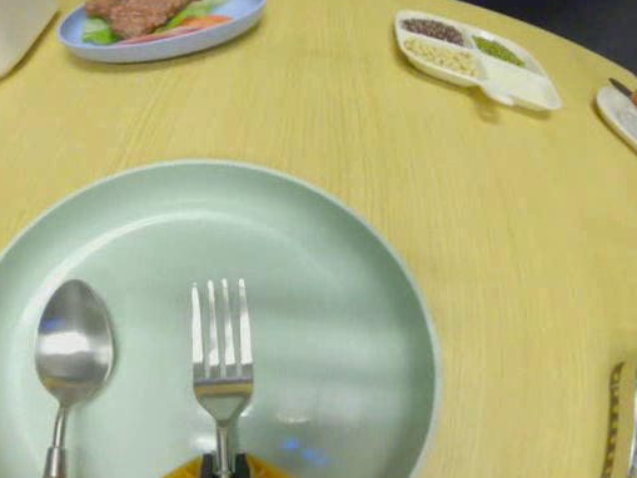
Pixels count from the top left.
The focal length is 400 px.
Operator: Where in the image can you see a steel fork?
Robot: (222, 353)
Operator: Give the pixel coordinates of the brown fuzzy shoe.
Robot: Can't see any brown fuzzy shoe.
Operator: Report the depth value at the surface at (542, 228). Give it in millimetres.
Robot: 241
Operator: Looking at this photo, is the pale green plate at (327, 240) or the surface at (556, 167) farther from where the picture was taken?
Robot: surface at (556, 167)
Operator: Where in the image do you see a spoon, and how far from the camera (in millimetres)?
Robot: (70, 359), 139 millimetres
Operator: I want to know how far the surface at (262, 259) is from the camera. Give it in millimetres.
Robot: 186
